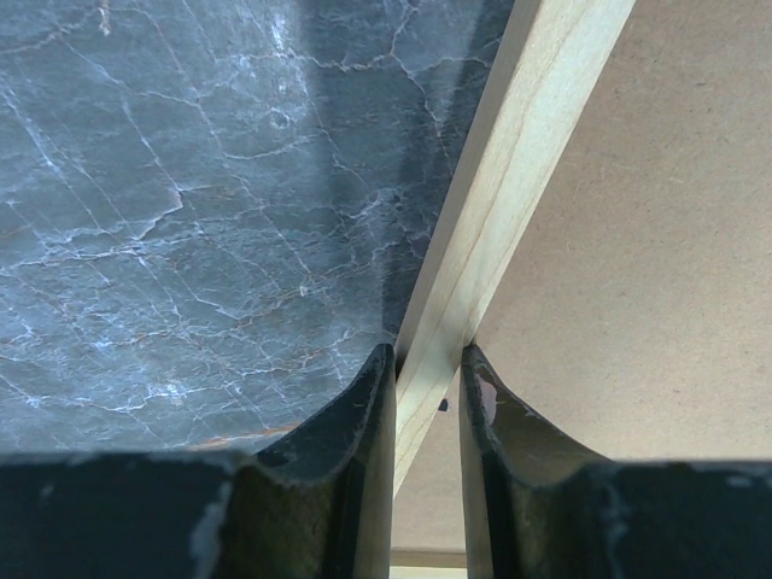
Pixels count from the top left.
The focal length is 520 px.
[request] distance left right from fingers to the wooden strip near (560, 30) (cm)?
[reply] Right by 2.4cm
[request] How far forward of the tool tip is the wooden strip near (560, 30), along the tool axis (cm)?
[reply] 1.1cm
